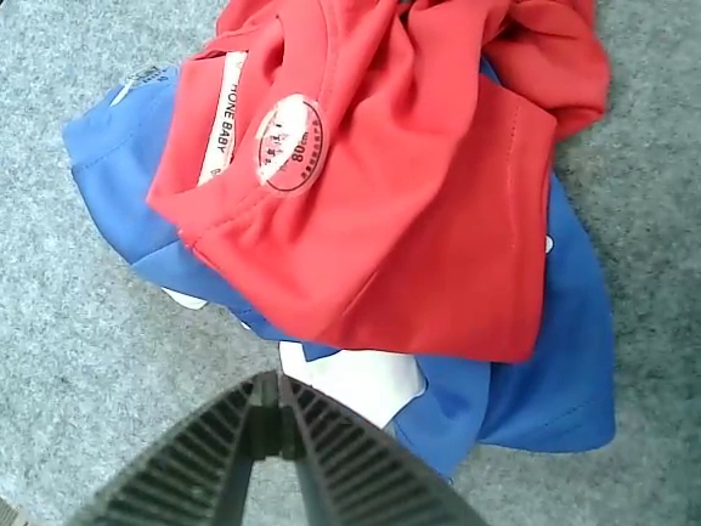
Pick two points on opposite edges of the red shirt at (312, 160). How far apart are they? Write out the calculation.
Actual span ~ 15.1 cm
Edges: (167, 148), (547, 181)
Apparent span = sqrt((547 - 167)**2 + (181 - 148)**2) = 381 px
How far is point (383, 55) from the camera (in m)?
0.207
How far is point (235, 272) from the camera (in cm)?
17.7
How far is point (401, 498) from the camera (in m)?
0.089
